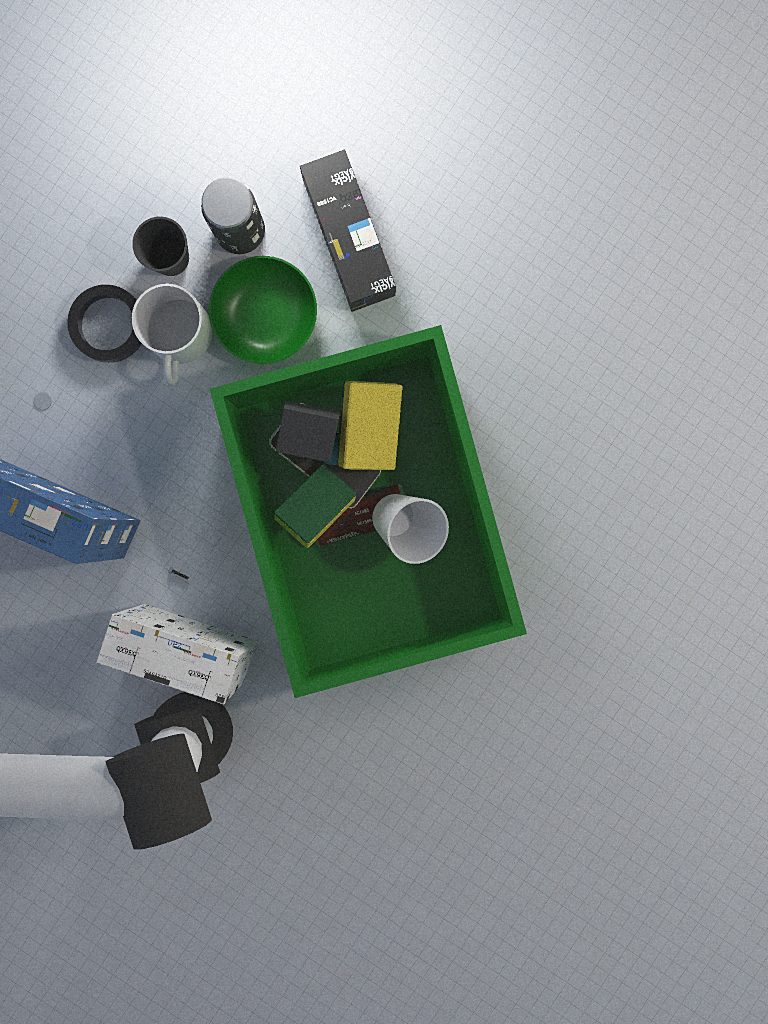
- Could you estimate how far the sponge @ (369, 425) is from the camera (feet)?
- 5 ft.
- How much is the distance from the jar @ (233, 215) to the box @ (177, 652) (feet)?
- 2 ft.
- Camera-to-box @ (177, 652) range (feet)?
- 5 ft.
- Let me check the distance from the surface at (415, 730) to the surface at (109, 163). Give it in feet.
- 3 ft.
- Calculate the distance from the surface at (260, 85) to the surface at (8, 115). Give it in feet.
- 1 ft.
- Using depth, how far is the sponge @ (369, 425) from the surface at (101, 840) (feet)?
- 2 ft.
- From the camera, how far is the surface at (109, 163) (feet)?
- 6 ft.
